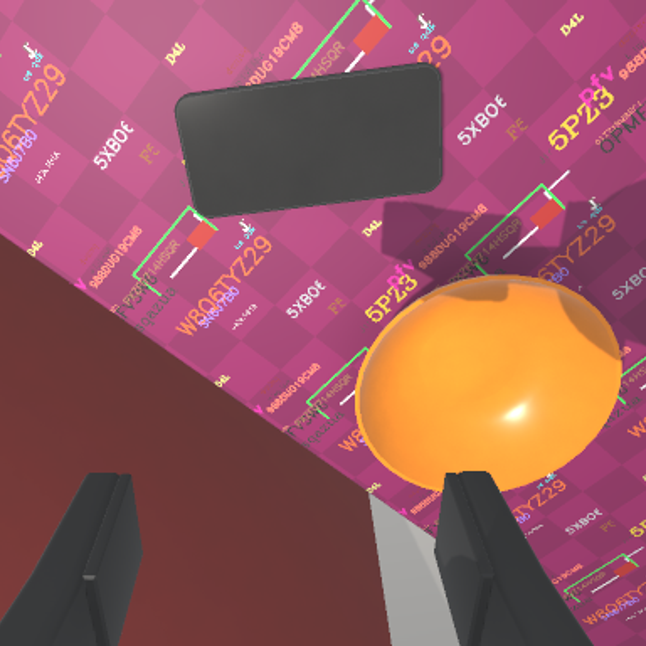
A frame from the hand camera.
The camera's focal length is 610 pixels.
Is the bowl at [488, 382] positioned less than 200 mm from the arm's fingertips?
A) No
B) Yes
A

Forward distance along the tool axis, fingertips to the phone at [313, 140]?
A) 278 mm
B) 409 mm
A

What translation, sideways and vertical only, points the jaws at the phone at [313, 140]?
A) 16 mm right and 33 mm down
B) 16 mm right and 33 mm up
B

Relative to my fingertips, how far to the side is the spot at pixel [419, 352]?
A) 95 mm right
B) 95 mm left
A

